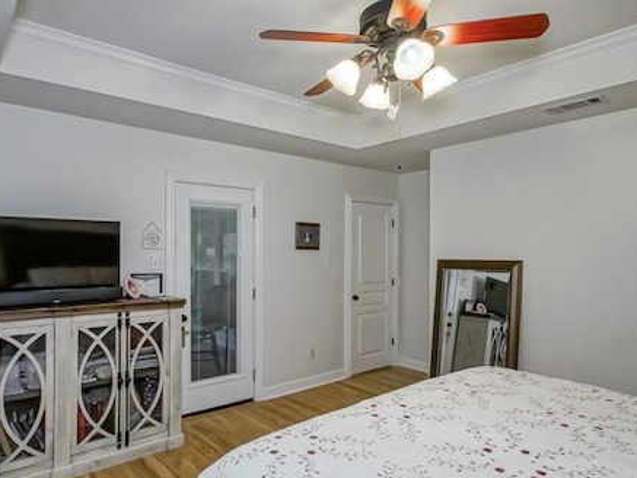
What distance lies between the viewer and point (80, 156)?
3047 mm

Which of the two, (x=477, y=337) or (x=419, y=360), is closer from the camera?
(x=477, y=337)

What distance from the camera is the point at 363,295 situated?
493 centimetres

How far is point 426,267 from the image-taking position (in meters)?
5.07

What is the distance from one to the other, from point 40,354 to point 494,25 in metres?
2.83

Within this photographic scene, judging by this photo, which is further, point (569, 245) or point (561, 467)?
point (569, 245)

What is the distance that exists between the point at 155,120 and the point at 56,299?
1.39m

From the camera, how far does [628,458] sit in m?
1.48

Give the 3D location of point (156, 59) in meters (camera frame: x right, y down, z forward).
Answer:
(-1.01, -1.11, 2.73)

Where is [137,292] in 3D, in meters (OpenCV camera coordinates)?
(-1.28, 0.38, 3.05)

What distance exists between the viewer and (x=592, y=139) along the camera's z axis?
326 centimetres

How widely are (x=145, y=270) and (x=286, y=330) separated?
1496mm

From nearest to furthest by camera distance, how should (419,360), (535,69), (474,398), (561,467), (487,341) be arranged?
(561,467) < (474,398) < (535,69) < (487,341) < (419,360)

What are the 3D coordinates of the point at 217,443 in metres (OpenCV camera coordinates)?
(-0.73, 1.47, 3.10)

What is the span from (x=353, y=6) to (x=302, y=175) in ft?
7.35

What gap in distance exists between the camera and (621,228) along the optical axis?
10.2ft

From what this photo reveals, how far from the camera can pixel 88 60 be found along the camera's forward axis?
253 cm

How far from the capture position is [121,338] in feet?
9.08

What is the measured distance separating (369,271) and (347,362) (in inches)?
40.2

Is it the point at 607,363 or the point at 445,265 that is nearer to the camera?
the point at 607,363

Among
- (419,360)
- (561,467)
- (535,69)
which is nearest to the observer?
(561,467)

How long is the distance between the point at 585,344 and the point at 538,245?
78 cm

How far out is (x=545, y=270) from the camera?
11.4 feet
